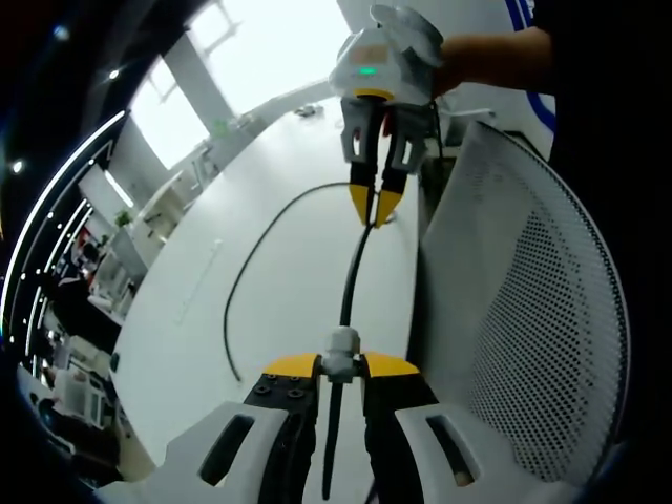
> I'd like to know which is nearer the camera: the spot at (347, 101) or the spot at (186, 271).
spot at (347, 101)
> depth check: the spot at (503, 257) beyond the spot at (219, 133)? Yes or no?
No.
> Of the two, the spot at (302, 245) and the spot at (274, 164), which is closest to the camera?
spot at (302, 245)
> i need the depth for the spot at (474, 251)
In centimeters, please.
20.7
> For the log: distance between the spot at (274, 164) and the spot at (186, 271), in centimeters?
56.8
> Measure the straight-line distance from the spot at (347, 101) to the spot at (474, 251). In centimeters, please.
19.8
